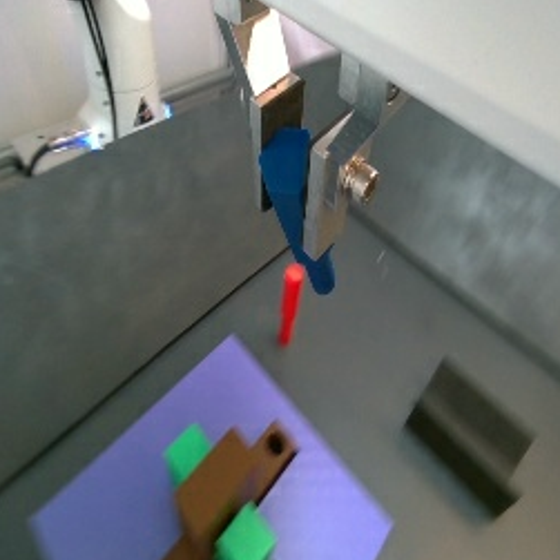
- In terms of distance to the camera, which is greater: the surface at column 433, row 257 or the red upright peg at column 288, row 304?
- the surface at column 433, row 257
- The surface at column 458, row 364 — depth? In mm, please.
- approx. 509 mm
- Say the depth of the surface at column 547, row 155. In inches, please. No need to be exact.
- approx. 2 in
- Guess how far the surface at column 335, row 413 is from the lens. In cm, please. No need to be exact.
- approx. 44 cm
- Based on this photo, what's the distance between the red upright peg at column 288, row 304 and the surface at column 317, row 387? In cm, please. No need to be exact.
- approx. 9 cm
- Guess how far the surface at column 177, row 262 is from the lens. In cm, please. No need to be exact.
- approx. 48 cm
